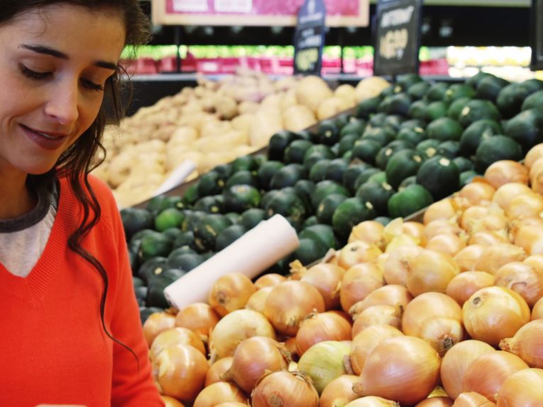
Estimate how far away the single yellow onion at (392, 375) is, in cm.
157.8
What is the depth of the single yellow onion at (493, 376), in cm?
145.9
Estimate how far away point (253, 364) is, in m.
1.90
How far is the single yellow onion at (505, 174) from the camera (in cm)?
286.1
